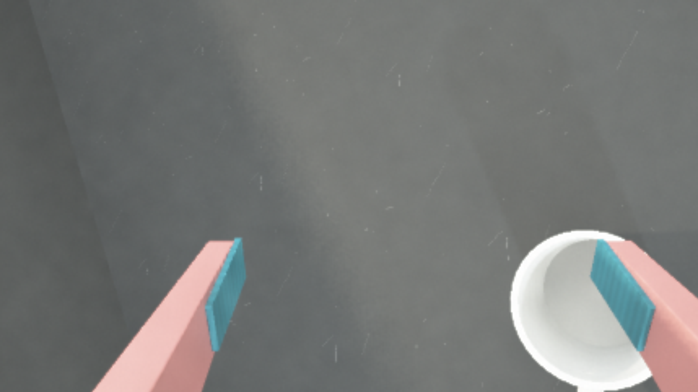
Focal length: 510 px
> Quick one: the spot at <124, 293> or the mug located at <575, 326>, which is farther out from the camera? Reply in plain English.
It's the spot at <124, 293>.
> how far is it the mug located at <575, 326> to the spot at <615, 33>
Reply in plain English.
About 0.191 m.
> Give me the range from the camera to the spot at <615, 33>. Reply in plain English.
Maybe 0.322 m.
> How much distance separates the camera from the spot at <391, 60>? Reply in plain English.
Looks like 0.400 m.
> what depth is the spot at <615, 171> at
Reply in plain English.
Its depth is about 0.317 m.
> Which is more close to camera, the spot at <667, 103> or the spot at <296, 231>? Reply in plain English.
It looks like the spot at <667, 103> is nearer.
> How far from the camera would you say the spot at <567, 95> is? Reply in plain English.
About 0.334 m from the camera.
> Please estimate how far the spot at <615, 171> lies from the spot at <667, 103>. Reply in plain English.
0.052 m
